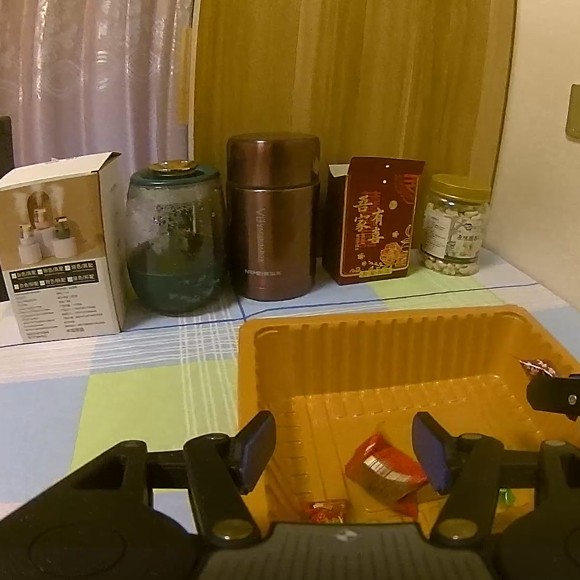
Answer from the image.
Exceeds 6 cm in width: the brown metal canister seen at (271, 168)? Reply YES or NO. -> YES.
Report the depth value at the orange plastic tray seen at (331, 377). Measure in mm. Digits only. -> 325
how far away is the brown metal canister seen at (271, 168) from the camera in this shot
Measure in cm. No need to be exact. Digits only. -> 39
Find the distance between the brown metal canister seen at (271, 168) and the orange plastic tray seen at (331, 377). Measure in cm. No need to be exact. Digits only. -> 23
